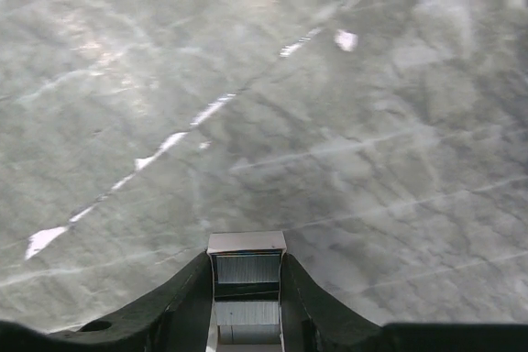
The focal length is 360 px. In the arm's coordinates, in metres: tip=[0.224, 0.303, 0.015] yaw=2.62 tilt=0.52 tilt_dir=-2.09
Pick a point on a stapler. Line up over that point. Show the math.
Stapler: at (247, 269)
Going straight down, the gripper lands at: (245, 262)
Error right in the picture ≈ 0.001 m
Error up in the picture ≈ 0.000 m
Picture right, in the arm's axes = (cos(yaw), sin(yaw)) = (cos(2.62), sin(2.62)) = (-0.867, 0.498)
Picture up, in the arm's axes = (-sin(yaw), cos(yaw)) = (-0.498, -0.867)
Move = error right × picture right + error up × picture up = 0.001 × (-0.867, 0.498) + 0.000 × (-0.498, -0.867) = (-0.001, 0.000) m
Target = tip + move = (0.224, 0.303) + (-0.001, 0.000) = (0.223, 0.303) m
Length of the move = √((-0.001)² + 0.000²) = 0.001 m
Lined up before the move (within 0.02 m)? 0.001 < 0.02, so yes
